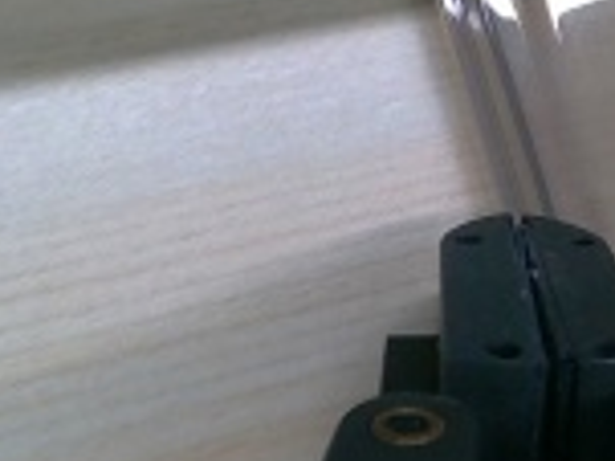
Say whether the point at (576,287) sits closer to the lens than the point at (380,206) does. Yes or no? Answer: Yes.
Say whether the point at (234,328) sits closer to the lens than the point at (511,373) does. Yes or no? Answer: No.
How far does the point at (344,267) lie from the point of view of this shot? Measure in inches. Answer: 4.3 inches.
